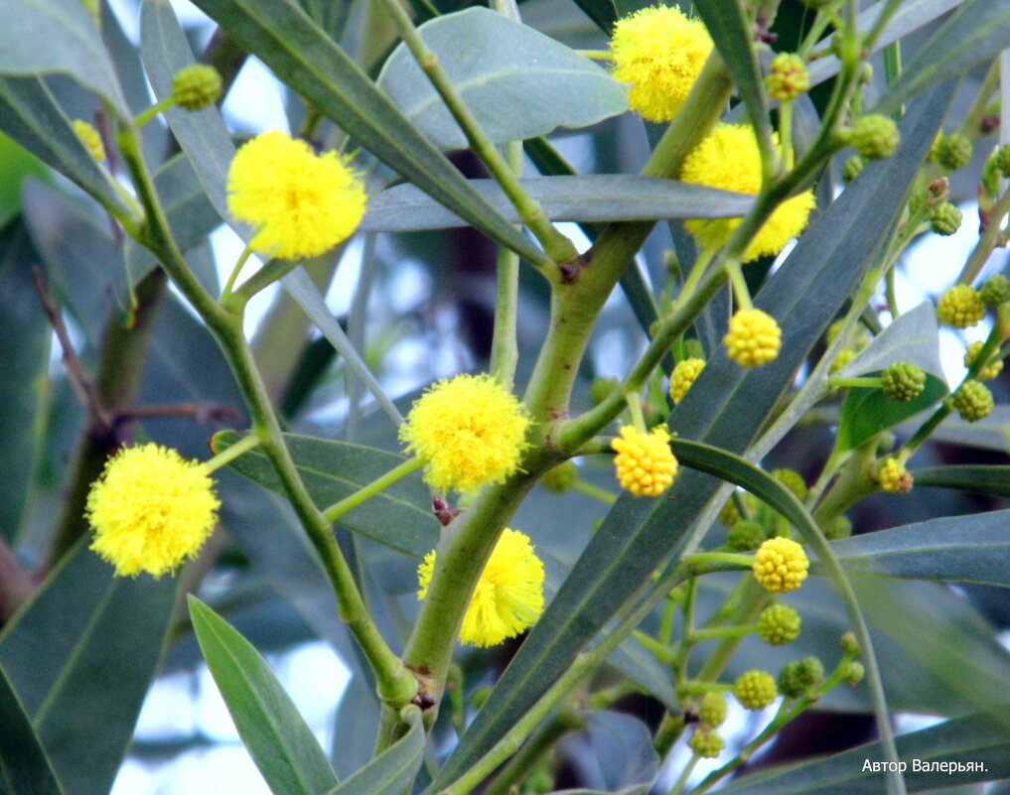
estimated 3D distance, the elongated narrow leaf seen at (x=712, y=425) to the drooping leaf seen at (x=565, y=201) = 2.9 centimetres
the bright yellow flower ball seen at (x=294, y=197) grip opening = 1.2 centimetres
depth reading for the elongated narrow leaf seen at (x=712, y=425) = 17.3 centimetres
